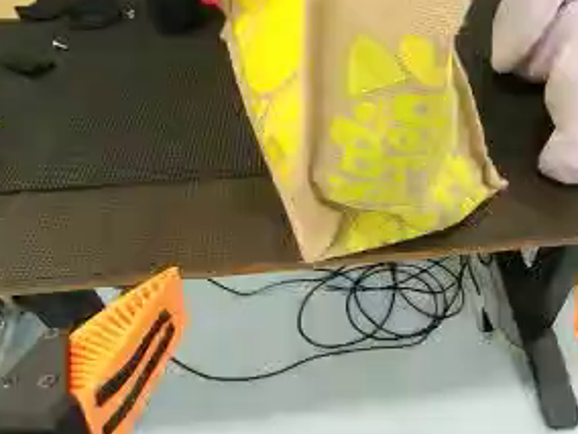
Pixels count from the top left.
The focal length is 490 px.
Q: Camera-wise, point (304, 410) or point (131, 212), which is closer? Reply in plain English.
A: Point (131, 212), by the look of it.
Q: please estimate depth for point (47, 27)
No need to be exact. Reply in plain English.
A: Estimated at 0.79 metres.
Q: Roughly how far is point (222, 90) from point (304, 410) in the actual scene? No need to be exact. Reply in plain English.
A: It's about 0.67 metres.
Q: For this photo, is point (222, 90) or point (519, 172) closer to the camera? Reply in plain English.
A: The nearer one is point (519, 172).
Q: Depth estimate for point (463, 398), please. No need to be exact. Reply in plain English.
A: The camera is 0.96 metres from point (463, 398).
